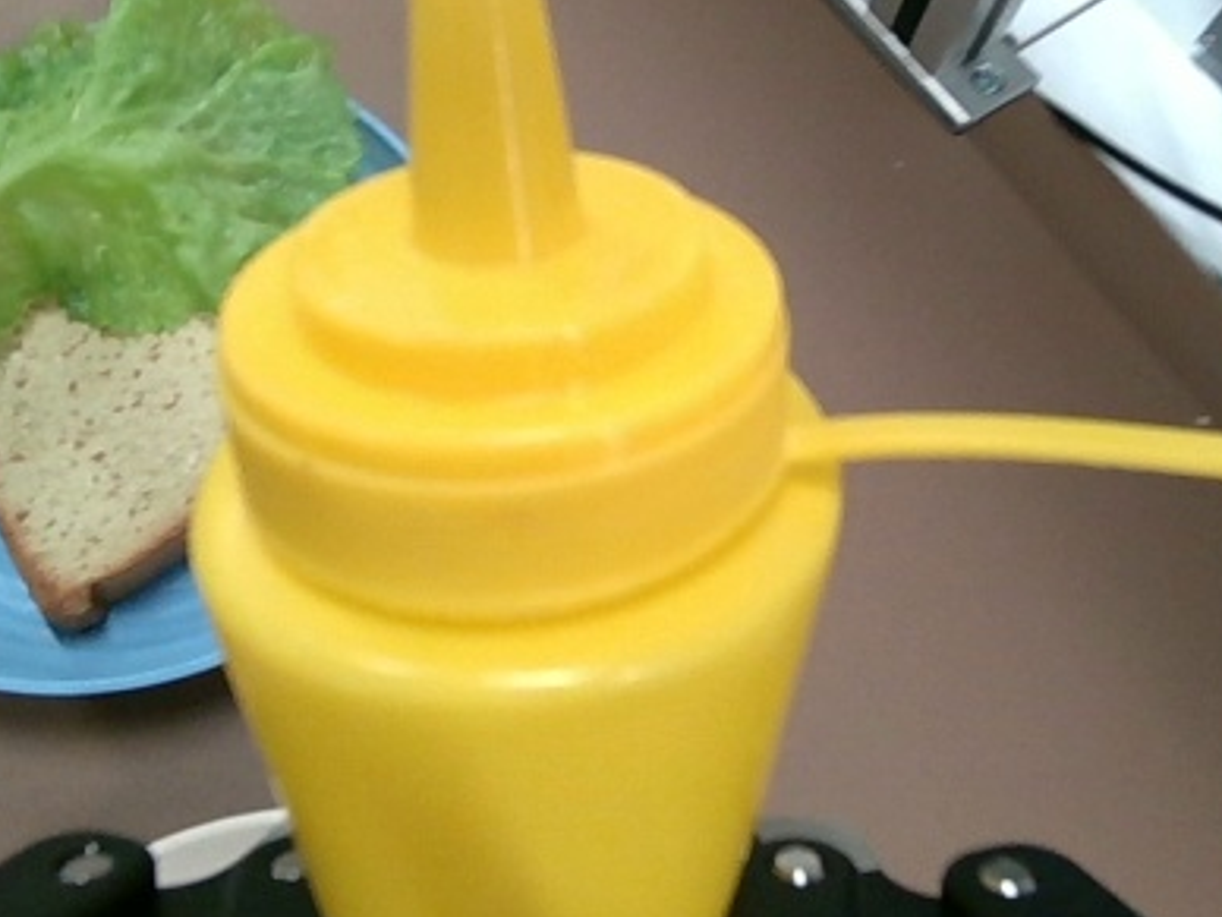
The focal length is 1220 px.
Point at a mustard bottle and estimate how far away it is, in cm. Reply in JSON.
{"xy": [514, 546], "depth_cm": 6.7}
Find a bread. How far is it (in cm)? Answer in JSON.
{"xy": [86, 433], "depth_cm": 33.3}
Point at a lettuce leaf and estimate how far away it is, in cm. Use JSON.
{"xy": [143, 143], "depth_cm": 34.2}
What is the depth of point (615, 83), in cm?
43.5
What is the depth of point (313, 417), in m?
0.067
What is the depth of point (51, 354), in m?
0.341
